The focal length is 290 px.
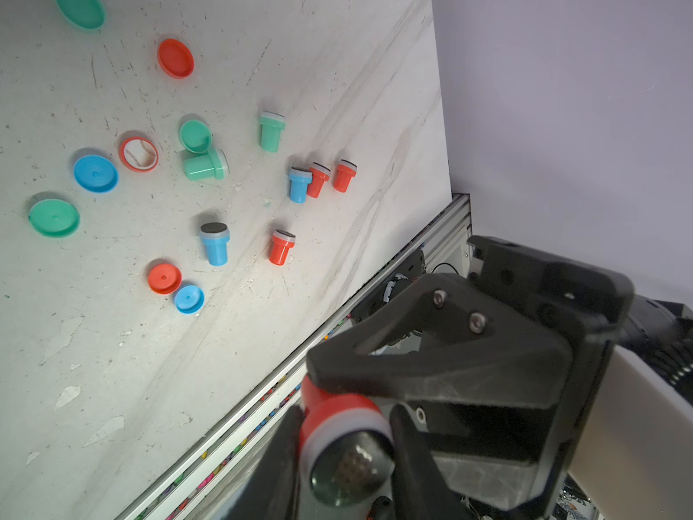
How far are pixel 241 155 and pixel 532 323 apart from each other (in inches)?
11.52

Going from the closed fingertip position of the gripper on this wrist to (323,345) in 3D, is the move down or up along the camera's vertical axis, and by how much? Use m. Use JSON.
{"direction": "up", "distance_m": 0.021}

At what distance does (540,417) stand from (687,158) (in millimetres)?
554

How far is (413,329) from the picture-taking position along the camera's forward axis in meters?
0.129

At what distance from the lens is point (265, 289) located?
348 millimetres

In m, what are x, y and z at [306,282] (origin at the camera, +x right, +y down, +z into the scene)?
(-0.053, 0.028, 0.390)

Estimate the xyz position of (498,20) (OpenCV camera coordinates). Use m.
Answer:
(0.252, -0.372, 0.476)

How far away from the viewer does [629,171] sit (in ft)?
1.514

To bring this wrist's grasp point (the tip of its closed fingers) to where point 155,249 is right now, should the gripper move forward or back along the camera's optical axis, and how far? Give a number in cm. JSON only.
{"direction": "forward", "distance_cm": 16.7}

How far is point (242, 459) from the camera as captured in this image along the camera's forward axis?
371mm

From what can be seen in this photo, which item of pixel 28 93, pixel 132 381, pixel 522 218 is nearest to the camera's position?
pixel 28 93

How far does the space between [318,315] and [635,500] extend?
1.140ft

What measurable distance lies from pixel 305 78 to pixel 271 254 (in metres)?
0.195

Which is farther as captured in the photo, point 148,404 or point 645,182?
point 645,182

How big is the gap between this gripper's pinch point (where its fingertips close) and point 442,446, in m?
0.035

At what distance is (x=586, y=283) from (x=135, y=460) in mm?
380

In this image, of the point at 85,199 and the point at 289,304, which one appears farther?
the point at 289,304

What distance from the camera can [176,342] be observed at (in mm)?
289

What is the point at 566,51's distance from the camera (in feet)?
1.444

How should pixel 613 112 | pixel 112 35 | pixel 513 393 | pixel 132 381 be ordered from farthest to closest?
pixel 613 112
pixel 132 381
pixel 112 35
pixel 513 393

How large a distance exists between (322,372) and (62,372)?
0.871ft

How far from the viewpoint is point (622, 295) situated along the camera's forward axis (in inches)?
3.78

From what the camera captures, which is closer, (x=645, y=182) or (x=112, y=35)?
(x=112, y=35)

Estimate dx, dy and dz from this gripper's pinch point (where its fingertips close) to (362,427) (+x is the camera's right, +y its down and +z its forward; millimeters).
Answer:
(3, -10, -22)

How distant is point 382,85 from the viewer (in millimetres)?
426

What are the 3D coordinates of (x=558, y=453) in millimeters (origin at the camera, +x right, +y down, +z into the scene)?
(81, 69, 111)

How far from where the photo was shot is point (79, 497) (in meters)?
0.257
